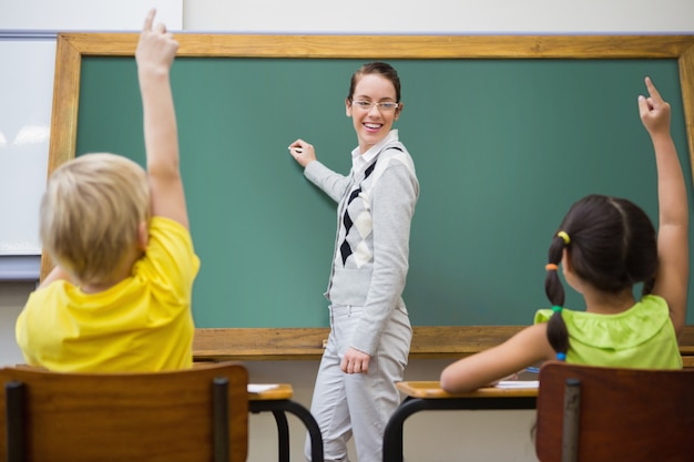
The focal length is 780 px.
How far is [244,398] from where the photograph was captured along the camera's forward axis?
5.03ft

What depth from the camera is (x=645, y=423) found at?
1551 mm

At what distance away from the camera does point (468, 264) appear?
316 centimetres

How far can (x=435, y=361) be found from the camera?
3.30 m

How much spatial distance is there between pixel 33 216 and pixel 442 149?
1682 mm

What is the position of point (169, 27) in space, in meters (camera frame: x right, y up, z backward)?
(-0.77, 0.88, -3.39)

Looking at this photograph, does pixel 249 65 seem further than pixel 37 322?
Yes

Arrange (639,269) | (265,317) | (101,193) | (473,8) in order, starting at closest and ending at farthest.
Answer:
(101,193) → (639,269) → (265,317) → (473,8)

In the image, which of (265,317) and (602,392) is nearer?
(602,392)

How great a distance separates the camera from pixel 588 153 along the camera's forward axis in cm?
326

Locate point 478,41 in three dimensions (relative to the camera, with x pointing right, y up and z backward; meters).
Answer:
(0.55, 0.79, -3.28)

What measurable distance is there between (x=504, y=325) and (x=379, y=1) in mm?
1575

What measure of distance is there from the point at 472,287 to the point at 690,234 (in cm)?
93

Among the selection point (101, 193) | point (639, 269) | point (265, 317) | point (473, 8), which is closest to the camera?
point (101, 193)

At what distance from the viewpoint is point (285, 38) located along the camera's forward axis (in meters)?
3.23

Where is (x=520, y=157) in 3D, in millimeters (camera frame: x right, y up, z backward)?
(718, 303, -3248)

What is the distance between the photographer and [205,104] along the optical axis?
3.20m

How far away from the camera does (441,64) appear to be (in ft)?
10.7

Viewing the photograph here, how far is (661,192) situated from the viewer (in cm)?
200

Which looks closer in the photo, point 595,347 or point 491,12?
point 595,347

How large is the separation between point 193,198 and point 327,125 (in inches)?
24.3

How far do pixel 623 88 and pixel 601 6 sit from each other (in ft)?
1.96

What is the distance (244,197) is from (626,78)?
1.68m
